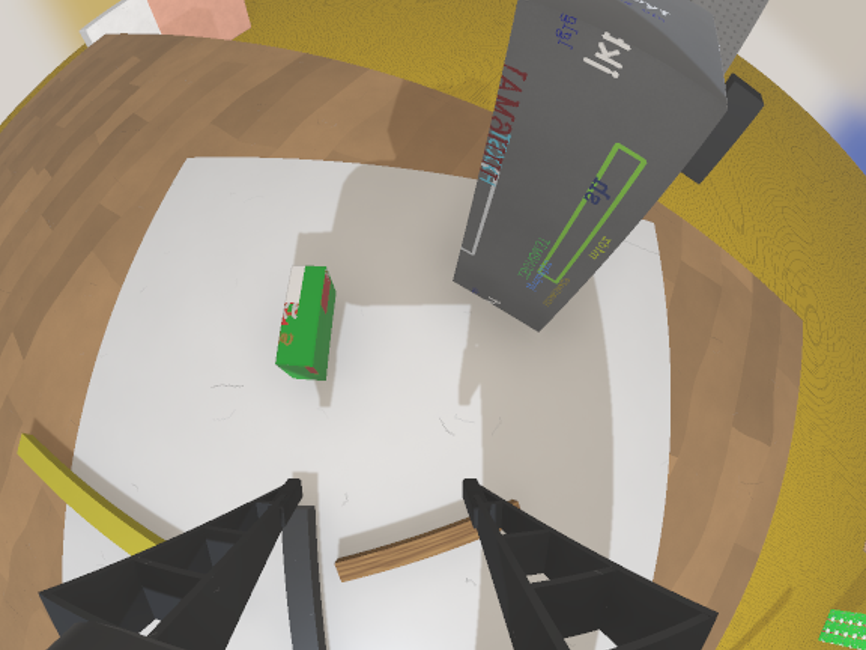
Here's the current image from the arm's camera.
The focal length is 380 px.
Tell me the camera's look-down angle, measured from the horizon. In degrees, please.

69°

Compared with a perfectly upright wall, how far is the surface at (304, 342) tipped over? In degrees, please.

90°

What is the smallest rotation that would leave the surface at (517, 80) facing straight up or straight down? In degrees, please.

90°

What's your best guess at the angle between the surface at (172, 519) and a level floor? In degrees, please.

0°

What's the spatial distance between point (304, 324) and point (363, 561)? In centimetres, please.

12.0 cm

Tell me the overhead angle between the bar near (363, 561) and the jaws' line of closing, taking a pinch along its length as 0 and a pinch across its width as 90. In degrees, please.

18°

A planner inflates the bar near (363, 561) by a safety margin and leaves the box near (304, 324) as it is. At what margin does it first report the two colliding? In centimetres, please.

9.3 cm

